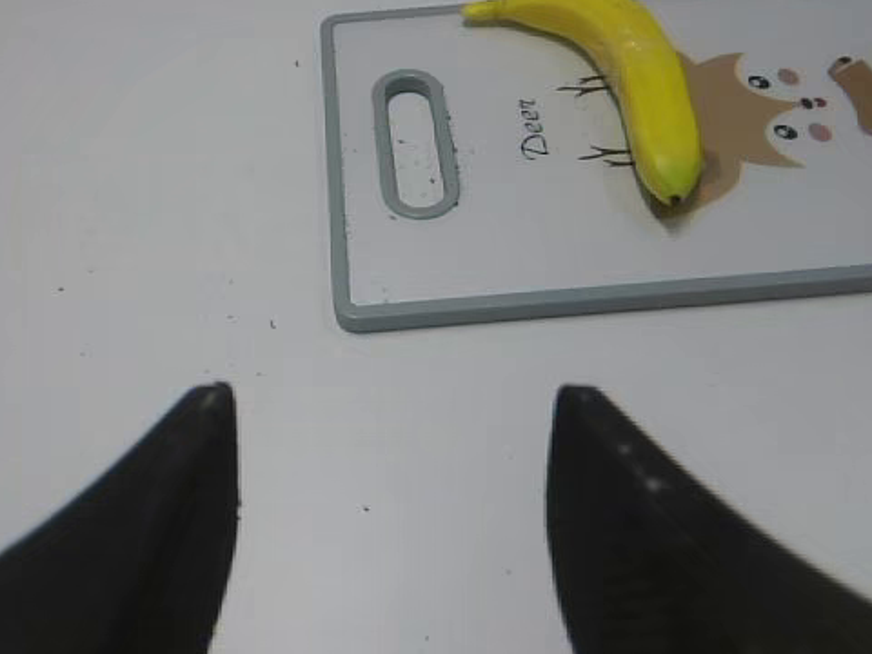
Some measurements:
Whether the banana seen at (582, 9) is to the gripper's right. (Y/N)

Y

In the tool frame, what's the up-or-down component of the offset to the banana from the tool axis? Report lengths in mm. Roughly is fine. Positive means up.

+7

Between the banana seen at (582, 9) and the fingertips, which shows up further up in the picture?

the banana seen at (582, 9)

